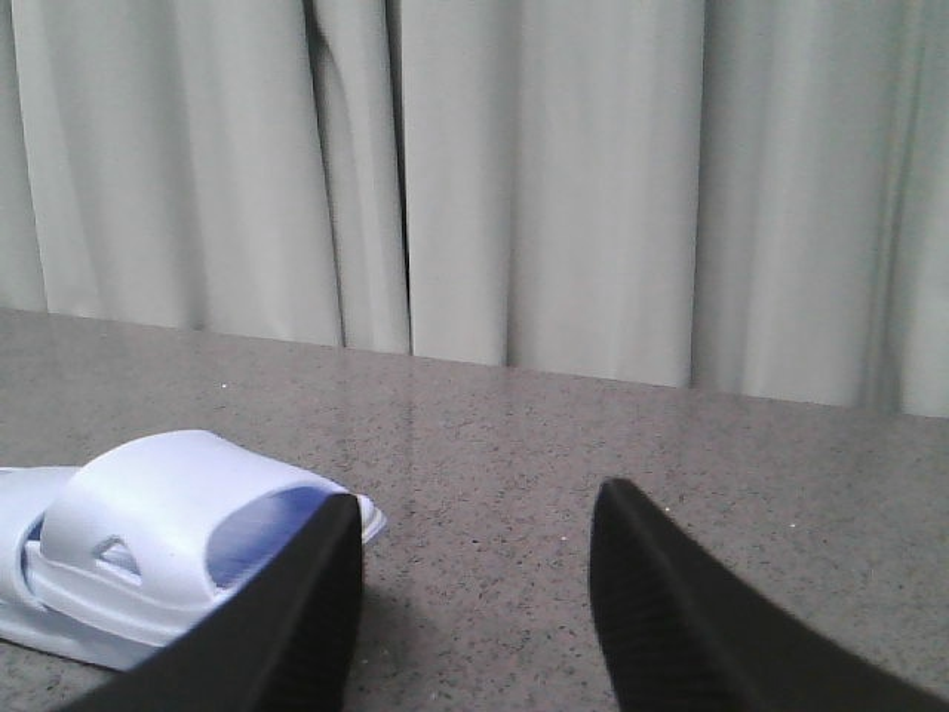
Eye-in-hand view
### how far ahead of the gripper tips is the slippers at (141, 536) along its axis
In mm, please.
The slippers at (141, 536): 133 mm.

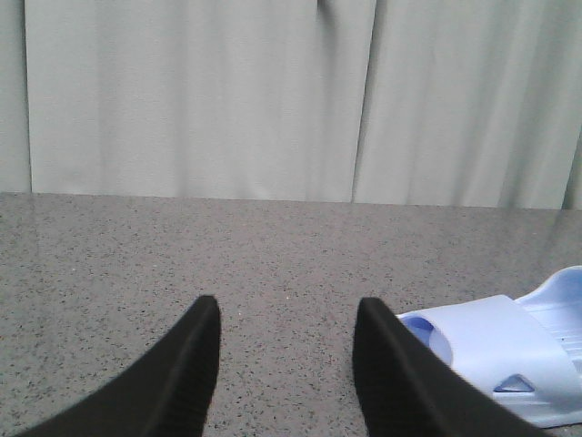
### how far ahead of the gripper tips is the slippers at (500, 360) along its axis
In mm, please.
The slippers at (500, 360): 141 mm.

